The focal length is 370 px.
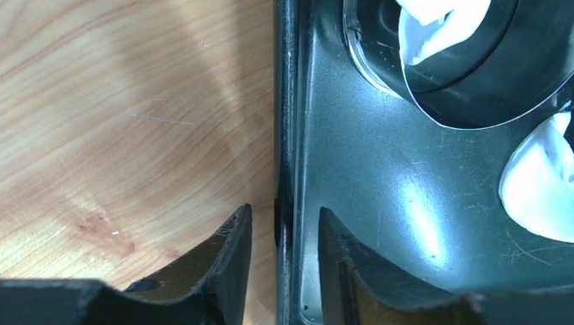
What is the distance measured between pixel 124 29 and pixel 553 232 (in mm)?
202

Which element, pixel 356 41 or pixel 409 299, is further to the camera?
pixel 356 41

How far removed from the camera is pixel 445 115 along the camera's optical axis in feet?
0.44

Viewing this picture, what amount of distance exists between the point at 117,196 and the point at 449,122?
0.13 meters

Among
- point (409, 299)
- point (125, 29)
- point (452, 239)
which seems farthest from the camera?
point (452, 239)

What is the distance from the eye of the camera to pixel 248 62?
12.8 cm

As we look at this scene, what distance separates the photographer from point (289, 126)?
139 millimetres

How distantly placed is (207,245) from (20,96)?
0.08m

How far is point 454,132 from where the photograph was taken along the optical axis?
0.16m

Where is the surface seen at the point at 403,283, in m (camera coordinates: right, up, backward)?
(0.025, -0.026, -0.077)

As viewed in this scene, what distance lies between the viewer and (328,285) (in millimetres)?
99

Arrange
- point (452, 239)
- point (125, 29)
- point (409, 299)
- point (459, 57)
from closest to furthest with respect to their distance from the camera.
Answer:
point (409, 299)
point (125, 29)
point (459, 57)
point (452, 239)

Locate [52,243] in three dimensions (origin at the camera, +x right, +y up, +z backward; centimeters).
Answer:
(-9.4, -3.3, -14.5)

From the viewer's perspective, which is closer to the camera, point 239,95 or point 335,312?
point 335,312

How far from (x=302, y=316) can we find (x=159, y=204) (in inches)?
3.90

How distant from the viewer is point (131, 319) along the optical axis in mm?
38

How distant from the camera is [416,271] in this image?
0.19m

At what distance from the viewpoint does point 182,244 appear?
0.16m

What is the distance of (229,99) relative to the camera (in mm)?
133

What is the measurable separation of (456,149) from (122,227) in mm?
146

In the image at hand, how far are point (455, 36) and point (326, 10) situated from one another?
43 mm

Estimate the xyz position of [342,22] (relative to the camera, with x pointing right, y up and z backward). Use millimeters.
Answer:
(19, 48, -125)
